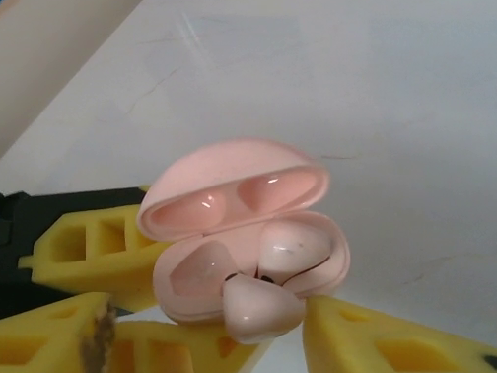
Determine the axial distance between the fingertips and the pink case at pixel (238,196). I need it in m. Close to 0.010 meters.
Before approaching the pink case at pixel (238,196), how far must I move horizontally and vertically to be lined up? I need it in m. Adjust 0.007 meters to the right and 0.027 meters up.
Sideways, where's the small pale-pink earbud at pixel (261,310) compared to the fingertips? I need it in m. Close to 0.011 meters to the right.
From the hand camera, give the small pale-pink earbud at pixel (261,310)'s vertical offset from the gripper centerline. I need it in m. Nudge it 0.013 meters up.
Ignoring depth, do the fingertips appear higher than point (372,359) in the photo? Yes.
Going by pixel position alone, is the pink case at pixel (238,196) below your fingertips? No.
